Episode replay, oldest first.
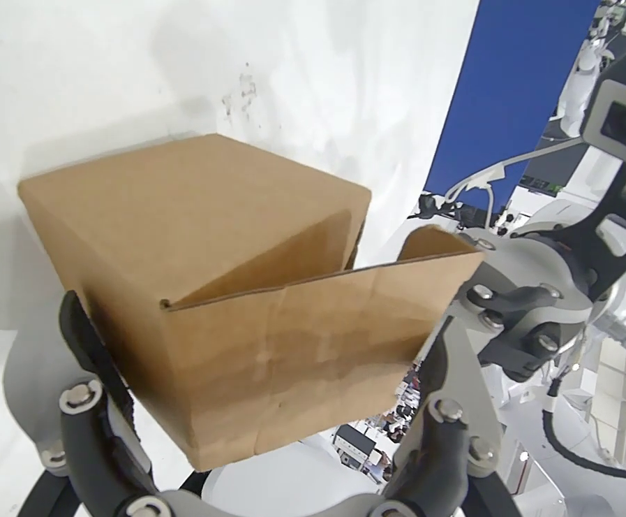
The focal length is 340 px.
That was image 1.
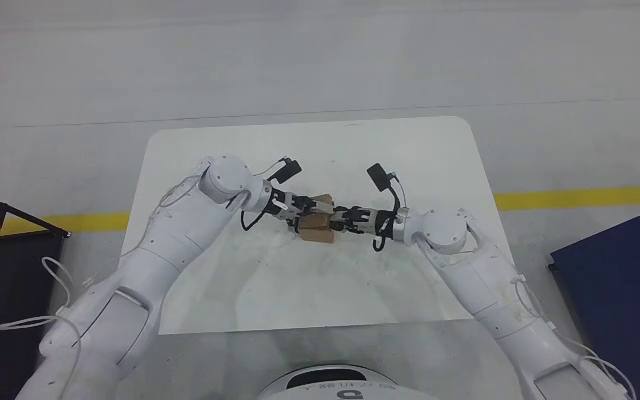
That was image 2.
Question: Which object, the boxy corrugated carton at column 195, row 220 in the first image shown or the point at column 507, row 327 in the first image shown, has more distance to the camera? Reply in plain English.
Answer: Between the boxy corrugated carton at column 195, row 220 in the first image shown and the point at column 507, row 327 in the first image shown, the object deeper in the scene is the point at column 507, row 327 in the first image shown.

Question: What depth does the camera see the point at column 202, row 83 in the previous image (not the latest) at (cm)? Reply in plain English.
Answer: The point at column 202, row 83 in the previous image (not the latest) appears at a camera distance of 14.3 cm.

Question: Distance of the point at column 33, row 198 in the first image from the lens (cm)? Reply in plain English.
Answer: The depth of the point at column 33, row 198 in the first image is 8.9 cm.

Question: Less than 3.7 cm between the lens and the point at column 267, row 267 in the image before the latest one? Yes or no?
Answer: No

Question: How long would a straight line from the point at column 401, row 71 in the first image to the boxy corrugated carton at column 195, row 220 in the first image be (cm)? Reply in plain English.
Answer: The Euclidean distance from the point at column 401, row 71 in the first image to the boxy corrugated carton at column 195, row 220 in the first image measures 29.6 cm.

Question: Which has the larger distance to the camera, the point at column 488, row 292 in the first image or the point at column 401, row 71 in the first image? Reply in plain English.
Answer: Looking at the point at column 488, row 292 in the first image and the point at column 401, row 71 in the first image, the one further back is the point at column 401, row 71 in the first image.

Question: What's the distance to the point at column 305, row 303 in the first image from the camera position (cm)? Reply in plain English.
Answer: The distance from the camera to the point at column 305, row 303 in the first image is 7.9 cm.

